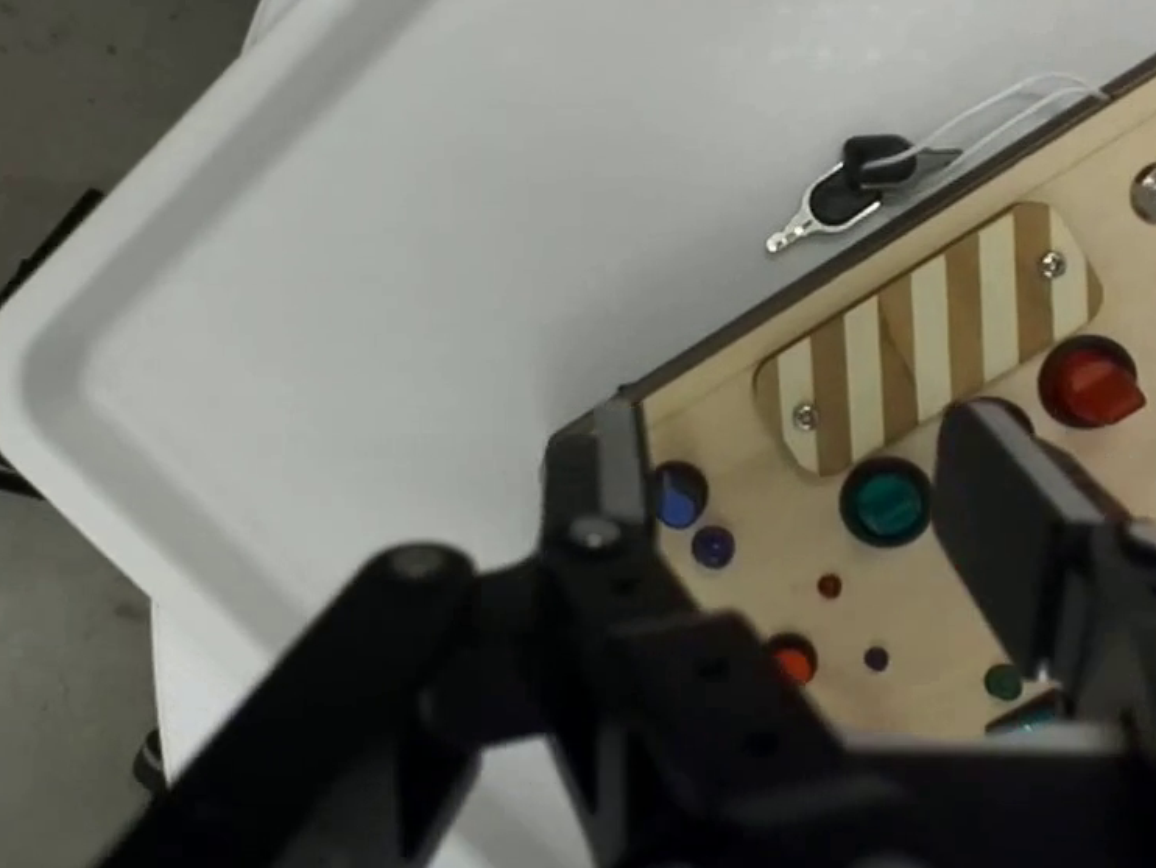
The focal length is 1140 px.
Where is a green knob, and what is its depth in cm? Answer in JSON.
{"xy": [885, 507], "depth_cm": 27.6}
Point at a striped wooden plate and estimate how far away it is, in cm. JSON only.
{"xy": [926, 340], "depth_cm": 27.0}
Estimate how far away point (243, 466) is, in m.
0.327
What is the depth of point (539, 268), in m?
0.312
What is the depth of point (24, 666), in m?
1.180
